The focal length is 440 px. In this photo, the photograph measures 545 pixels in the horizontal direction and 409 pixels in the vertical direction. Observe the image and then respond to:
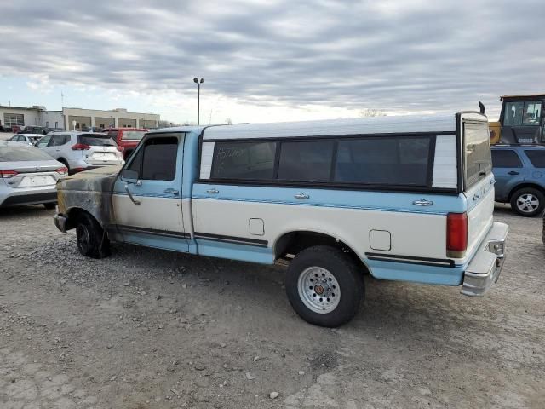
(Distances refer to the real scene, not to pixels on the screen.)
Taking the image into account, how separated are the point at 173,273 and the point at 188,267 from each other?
0.26m

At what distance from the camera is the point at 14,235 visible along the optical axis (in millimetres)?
7422

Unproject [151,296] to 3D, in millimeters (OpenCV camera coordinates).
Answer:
(-1383, 1044, 4965)

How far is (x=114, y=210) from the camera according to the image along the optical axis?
18.8ft

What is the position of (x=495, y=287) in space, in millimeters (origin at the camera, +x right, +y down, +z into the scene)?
(2702, 1008, 5285)

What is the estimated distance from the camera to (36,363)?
3543 mm

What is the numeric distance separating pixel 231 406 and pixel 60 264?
3948 millimetres

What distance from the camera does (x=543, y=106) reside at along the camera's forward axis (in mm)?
14406

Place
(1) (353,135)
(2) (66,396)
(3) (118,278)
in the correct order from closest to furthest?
(2) (66,396), (1) (353,135), (3) (118,278)

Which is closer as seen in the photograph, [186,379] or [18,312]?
[186,379]

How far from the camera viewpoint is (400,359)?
3.66 metres

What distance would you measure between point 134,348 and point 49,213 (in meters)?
7.03

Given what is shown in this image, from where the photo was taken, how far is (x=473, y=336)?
4035 millimetres

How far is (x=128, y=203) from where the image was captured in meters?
5.55

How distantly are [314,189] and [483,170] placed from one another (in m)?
1.87

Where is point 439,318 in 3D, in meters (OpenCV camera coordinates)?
(1.71, 1.16, 4.45)

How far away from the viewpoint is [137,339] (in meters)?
3.97

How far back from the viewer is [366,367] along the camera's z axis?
3.53 metres

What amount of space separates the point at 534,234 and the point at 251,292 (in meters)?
5.92

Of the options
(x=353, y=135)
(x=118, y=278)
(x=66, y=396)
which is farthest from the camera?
(x=118, y=278)

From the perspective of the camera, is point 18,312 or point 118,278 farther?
point 118,278

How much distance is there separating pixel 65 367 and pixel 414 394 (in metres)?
2.71

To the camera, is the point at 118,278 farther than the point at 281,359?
Yes
